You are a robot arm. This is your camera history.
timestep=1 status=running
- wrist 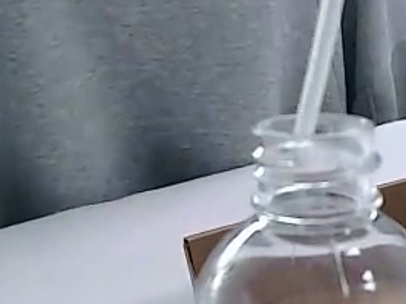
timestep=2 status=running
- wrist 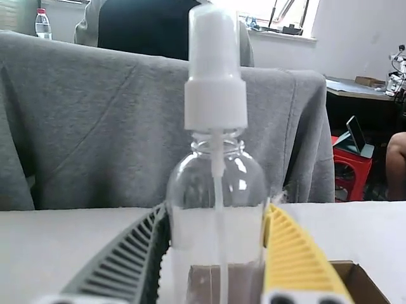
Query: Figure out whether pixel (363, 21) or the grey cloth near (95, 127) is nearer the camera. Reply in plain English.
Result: The grey cloth near (95, 127), I think.
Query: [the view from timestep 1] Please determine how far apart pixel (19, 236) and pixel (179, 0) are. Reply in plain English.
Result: It's about 194 millimeters.
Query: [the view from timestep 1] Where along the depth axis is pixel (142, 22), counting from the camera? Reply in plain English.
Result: The camera is 496 millimeters from pixel (142, 22).
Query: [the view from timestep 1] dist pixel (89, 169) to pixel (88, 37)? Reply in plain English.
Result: Best guess: 99 millimeters.
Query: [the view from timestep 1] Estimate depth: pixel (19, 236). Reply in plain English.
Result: Estimated at 473 millimeters.
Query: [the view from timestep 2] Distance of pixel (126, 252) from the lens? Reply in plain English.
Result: Maybe 91 millimeters.
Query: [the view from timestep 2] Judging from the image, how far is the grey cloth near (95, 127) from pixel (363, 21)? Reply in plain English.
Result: approx 2785 millimeters
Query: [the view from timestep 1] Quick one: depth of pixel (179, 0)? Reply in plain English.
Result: It's 496 millimeters away.
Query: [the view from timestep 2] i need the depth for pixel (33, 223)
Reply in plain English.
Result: Somewhere near 341 millimeters.
